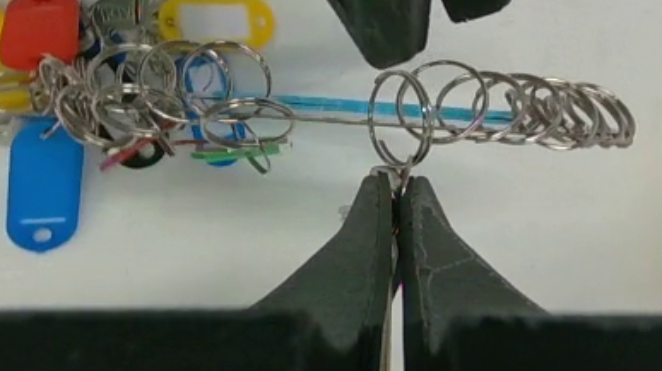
Which way should the camera pan to bring the blue tag at x=45, y=166 to the centre of the view, left or right?
Answer: Left.
Reading the photo left to right like a line of English text, do you come to the blue tag at x=45, y=166 after or before the photo's centre?
Answer: Before.
Using the usual image convention with the origin at the top-left corner, which has a greater row index: the red tag at x=41, y=17 or the blue tag at x=45, y=166?
Answer: The blue tag.
